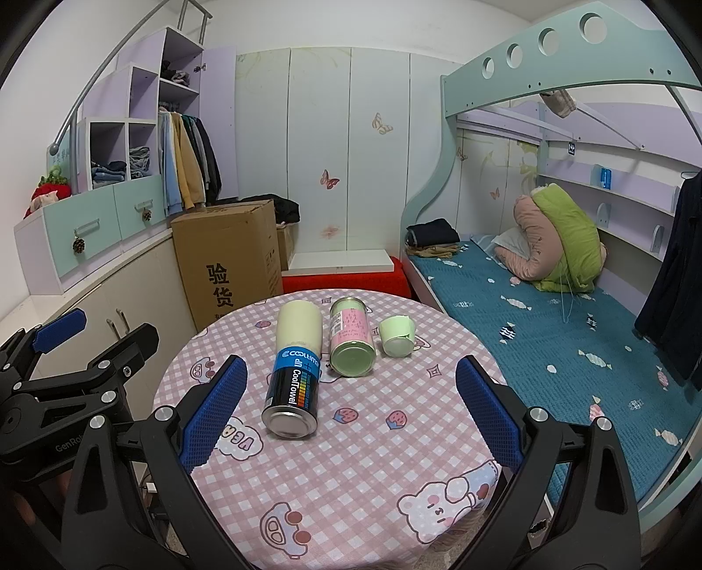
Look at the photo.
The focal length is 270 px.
Input: Could you check if the point at (342,209) is closer to the camera than 0.7 metres?
(A) Yes
(B) No
Output: (B) No
Input: Could you check if the point at (375,230) is closer to the camera than 0.92 metres?
(A) No
(B) Yes
Output: (A) No
Input: Could you check if the point at (405,199) is closer to the camera than 1 metre?
(A) No
(B) Yes
Output: (A) No
Input: Could you check if the point at (266,451) is closer to the camera than 0.16 metres?
(A) Yes
(B) No
Output: (B) No
Input: Could you check if the point at (553,317) is closer to the camera than 2 metres?
(A) No
(B) Yes
Output: (B) Yes
Input: Could you check if the point at (574,364) is closer to the camera than 2 metres?
(A) No
(B) Yes
Output: (B) Yes
Input: Work out how far the point at (313,282) is from the camera's viewpoint.
(A) 2.9 metres
(B) 1.5 metres
(C) 0.8 metres
Output: (B) 1.5 metres
